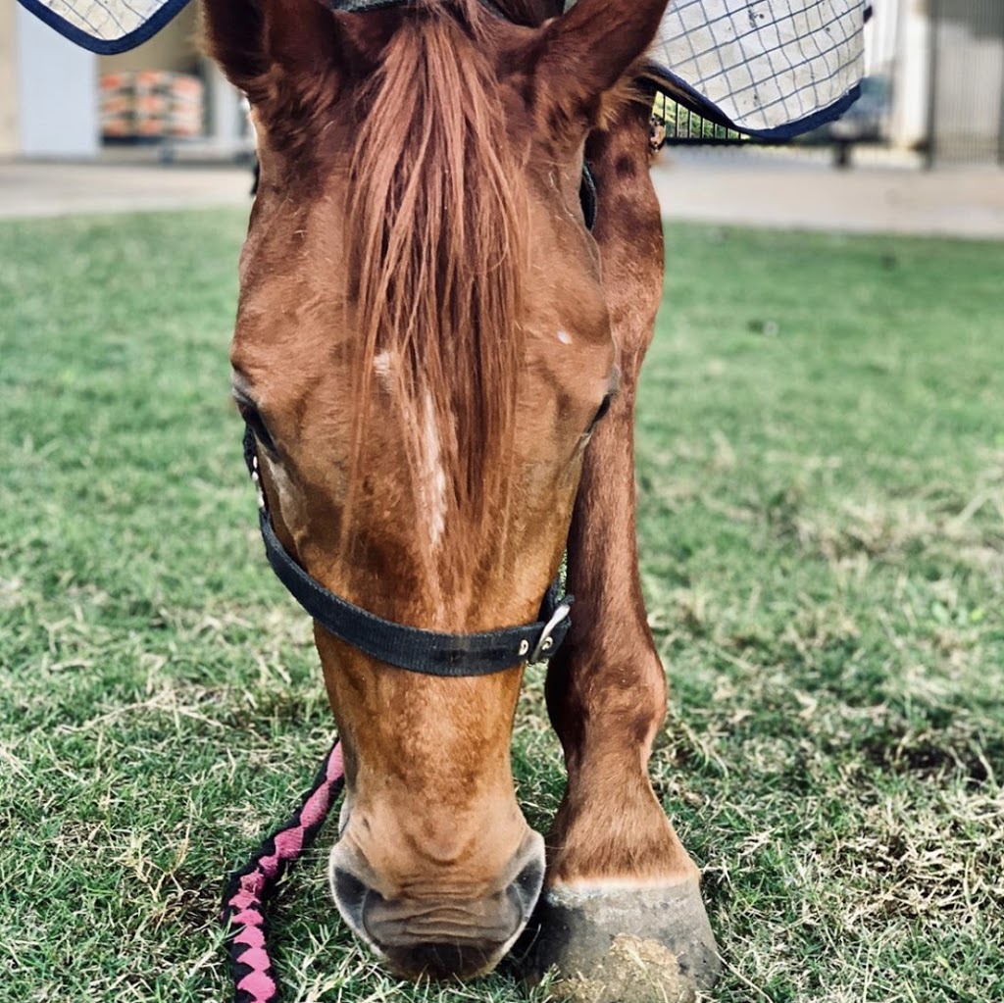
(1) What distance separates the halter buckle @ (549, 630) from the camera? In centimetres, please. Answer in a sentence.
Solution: The camera sees the halter buckle @ (549, 630) at a depth of 118.0 centimetres.
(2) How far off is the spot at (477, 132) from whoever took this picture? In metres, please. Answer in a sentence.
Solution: The spot at (477, 132) is at a depth of 1.143 metres.
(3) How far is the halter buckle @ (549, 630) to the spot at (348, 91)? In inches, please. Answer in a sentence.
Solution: A string stretched from the halter buckle @ (549, 630) to the spot at (348, 91) would measure 13.6 inches.
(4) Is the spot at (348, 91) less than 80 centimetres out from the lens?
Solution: No.
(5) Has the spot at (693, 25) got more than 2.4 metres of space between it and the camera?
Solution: No.
